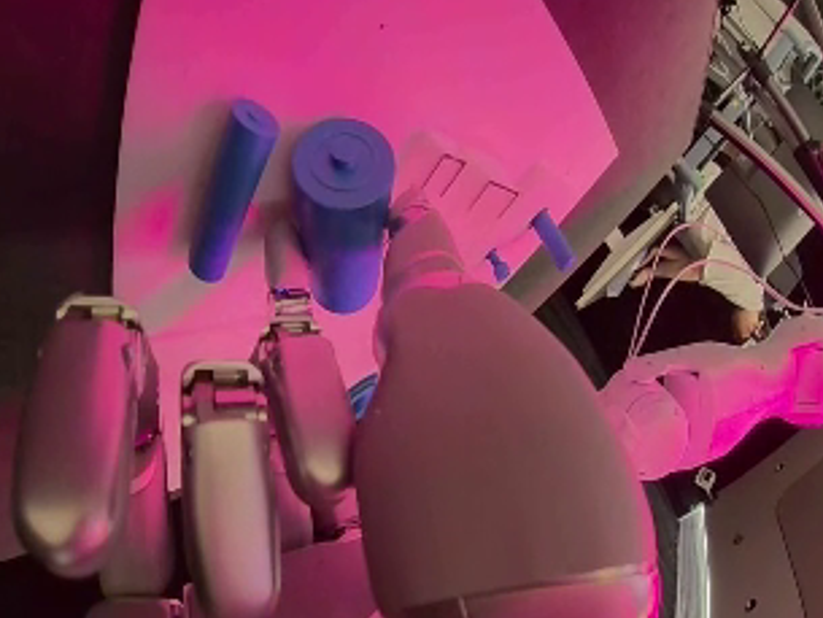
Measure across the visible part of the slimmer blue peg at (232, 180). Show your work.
Actual size ≈ 4.8 cm
Endpoints: (196, 276), (260, 107)
Size in pixels = √((260 − 196)² + (276 − 107)²) = 181 px
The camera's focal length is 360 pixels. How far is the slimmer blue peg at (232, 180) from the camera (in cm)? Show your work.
Depth = focal length × actual size / size in pixels = 360 × 4.8 / 181 = 9.5 cm
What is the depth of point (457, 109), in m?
0.142
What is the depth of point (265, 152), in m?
0.090
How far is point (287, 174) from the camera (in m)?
0.121
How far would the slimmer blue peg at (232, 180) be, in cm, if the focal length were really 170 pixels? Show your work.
Depth = focal length × actual size / size in pixels = 170 × 4.8 / 181 = 4.5 cm
